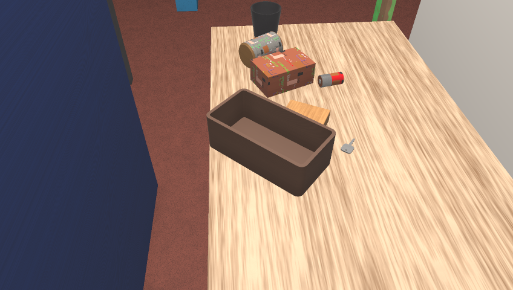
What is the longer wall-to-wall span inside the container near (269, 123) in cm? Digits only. 23.1
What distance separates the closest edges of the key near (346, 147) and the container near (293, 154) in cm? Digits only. 4.2
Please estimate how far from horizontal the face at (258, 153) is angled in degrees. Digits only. 90
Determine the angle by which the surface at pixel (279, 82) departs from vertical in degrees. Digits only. 0
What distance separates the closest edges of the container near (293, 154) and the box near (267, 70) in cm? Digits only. 9.4
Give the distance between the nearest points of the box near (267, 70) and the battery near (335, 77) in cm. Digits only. 1.1
